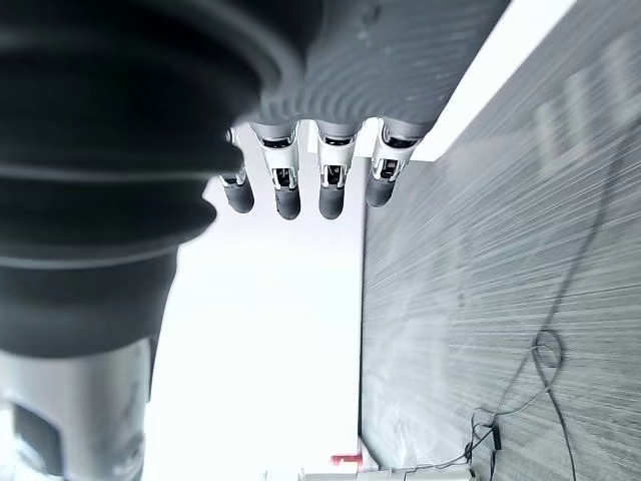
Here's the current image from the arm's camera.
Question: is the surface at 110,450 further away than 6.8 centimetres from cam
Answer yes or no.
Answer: yes

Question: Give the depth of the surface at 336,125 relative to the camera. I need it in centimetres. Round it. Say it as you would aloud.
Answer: fifteen centimetres

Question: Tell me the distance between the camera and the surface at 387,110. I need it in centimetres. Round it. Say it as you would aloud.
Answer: seventeen centimetres

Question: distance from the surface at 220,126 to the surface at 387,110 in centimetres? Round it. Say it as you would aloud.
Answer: ten centimetres

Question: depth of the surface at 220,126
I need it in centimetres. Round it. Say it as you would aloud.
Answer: eleven centimetres

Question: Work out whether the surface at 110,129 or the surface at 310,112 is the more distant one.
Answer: the surface at 310,112

